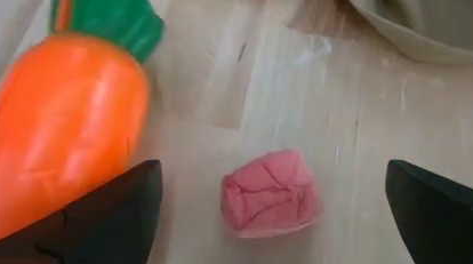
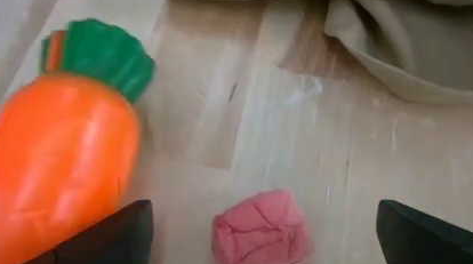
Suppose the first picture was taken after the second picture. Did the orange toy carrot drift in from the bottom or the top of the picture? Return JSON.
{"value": "the bottom"}
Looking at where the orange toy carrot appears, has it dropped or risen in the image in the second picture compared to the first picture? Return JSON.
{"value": "dropped"}
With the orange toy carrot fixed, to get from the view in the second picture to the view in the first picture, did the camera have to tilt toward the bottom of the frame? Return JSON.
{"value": "yes"}
